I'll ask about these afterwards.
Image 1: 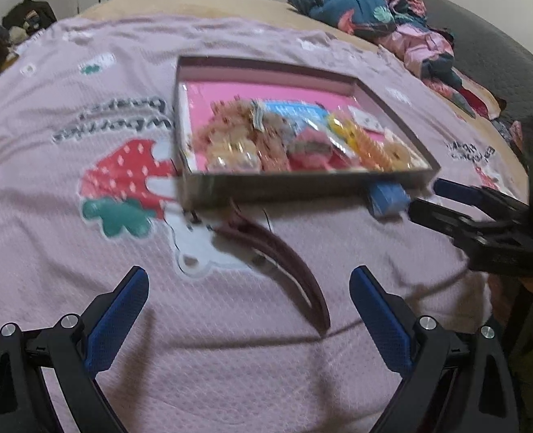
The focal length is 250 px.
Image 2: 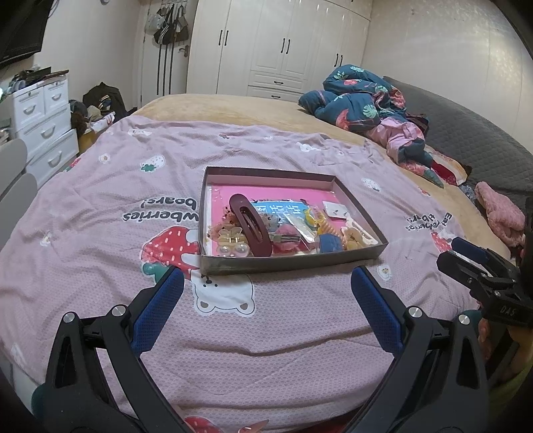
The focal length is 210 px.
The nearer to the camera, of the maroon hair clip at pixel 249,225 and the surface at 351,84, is the maroon hair clip at pixel 249,225.
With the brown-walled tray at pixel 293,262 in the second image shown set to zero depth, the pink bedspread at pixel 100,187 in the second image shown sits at two inches.
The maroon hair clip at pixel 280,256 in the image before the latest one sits six inches from the camera.
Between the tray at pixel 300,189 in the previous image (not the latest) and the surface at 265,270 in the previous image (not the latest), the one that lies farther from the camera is the tray at pixel 300,189 in the previous image (not the latest).
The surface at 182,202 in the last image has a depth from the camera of thirteen inches.
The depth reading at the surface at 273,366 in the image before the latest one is five inches.
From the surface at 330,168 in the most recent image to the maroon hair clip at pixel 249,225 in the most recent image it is fourteen inches.
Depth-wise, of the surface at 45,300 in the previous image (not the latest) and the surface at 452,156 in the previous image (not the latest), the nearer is the surface at 45,300 in the previous image (not the latest).
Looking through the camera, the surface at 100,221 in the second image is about ten inches away.
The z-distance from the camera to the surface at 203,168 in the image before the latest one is eight inches.
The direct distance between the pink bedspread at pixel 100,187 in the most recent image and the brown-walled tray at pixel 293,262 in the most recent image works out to sixteen inches.
